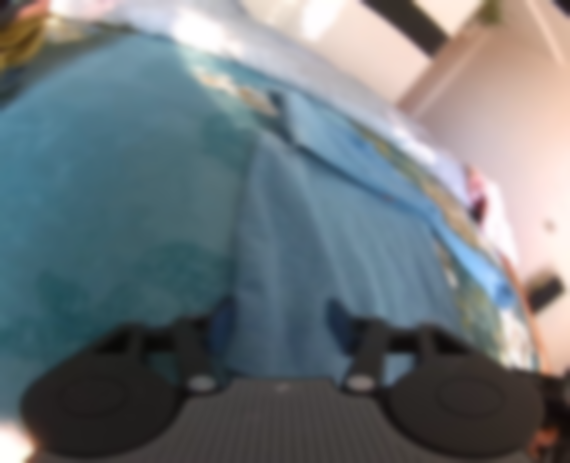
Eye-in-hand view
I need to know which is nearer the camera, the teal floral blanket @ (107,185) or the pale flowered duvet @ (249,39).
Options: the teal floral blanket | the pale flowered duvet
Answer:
the teal floral blanket
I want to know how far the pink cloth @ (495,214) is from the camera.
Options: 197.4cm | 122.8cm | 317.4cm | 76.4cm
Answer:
76.4cm
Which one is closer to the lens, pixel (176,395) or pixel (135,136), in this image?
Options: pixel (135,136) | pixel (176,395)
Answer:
pixel (176,395)
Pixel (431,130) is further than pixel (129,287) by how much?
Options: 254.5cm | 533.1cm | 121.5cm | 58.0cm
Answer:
254.5cm
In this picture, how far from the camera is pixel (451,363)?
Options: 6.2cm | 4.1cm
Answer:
6.2cm
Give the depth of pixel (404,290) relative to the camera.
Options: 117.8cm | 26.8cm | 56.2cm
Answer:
26.8cm
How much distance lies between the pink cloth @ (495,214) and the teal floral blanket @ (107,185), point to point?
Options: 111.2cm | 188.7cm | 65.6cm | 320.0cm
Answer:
111.2cm
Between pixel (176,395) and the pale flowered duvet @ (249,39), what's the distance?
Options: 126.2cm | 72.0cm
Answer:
72.0cm
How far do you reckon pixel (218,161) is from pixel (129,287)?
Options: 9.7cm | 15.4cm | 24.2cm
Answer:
15.4cm
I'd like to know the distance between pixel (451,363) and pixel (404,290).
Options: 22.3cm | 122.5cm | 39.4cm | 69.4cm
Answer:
22.3cm
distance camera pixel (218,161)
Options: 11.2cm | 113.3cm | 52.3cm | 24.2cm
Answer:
24.2cm
